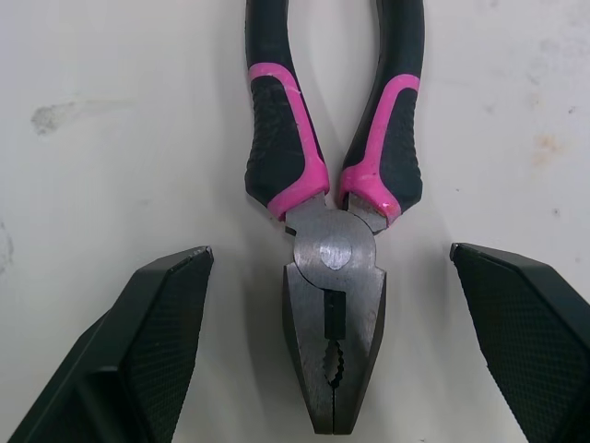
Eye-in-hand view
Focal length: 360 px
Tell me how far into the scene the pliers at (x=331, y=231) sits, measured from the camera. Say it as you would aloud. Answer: Ninety millimetres
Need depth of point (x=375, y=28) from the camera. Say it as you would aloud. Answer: One hundred twenty-four millimetres
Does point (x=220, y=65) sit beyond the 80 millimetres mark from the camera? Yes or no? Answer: Yes
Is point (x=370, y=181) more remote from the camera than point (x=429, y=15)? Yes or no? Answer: No
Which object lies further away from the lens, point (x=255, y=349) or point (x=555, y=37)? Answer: Point (x=555, y=37)
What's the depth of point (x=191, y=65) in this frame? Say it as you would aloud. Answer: One hundred twenty-one millimetres
